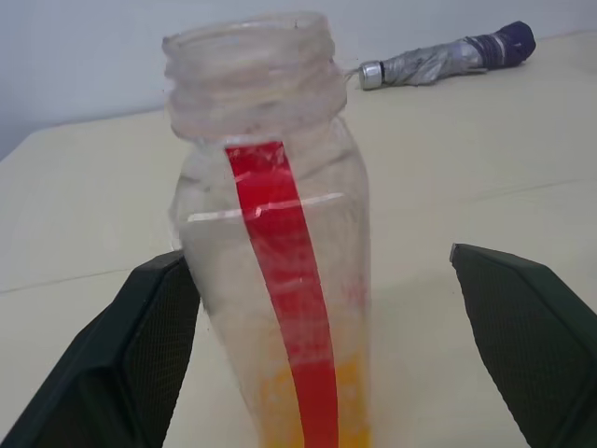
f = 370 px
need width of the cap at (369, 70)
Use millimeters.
29
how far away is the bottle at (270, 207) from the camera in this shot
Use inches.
3.0
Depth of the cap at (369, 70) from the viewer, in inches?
19.0
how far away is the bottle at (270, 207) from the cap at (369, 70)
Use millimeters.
465
